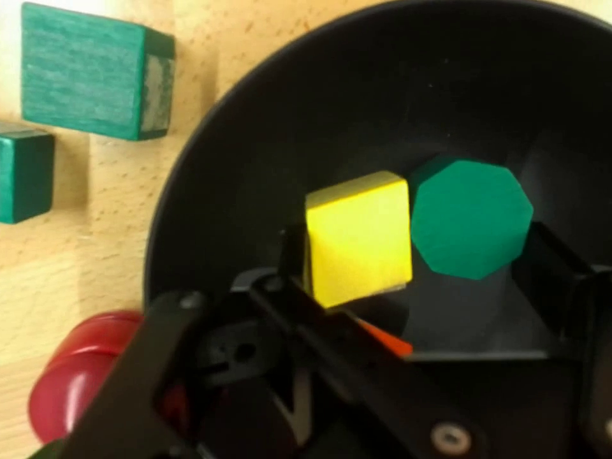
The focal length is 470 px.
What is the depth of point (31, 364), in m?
0.216
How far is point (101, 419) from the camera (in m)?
0.076
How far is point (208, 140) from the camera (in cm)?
12.2
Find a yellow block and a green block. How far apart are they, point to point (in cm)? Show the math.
Yellow block: pixel (356, 209), depth ≈ 15.2 cm
Green block: pixel (98, 59), depth ≈ 15.1 cm
Gap in the image plane ≈ 9.6 cm
Depth gap = 15.2 - 15.1 = 0.1 cm
Distance = sqrt(gap in the image plane^2 + depth gap^2) = sqrt(9.6^2 + 0.1^2) = 9.6 cm
